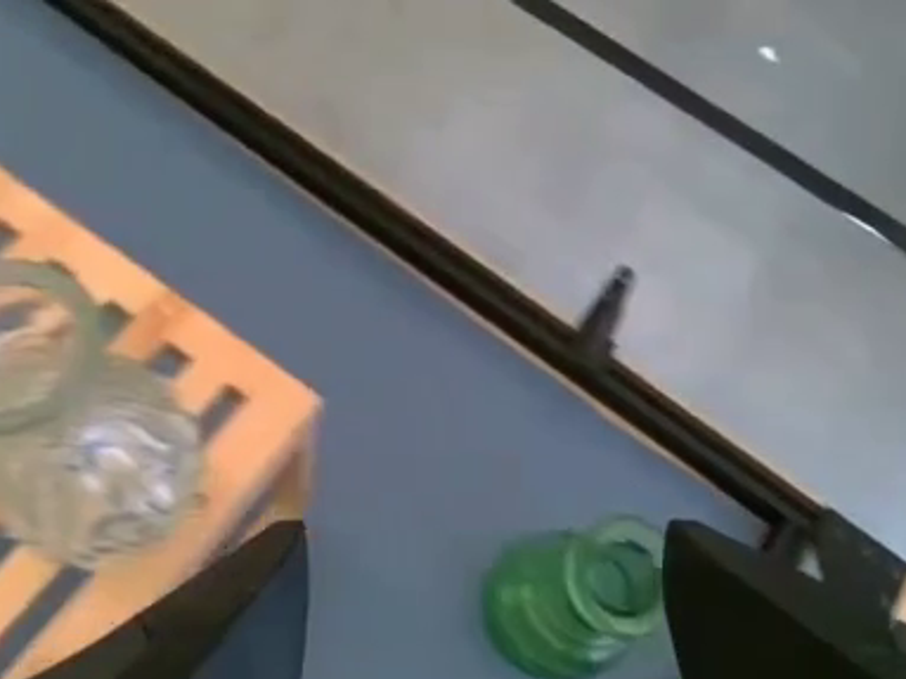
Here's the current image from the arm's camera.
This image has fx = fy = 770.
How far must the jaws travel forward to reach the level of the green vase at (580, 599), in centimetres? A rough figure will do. I'd say 16 centimetres.
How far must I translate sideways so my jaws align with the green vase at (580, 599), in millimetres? 55 millimetres right, more or less.
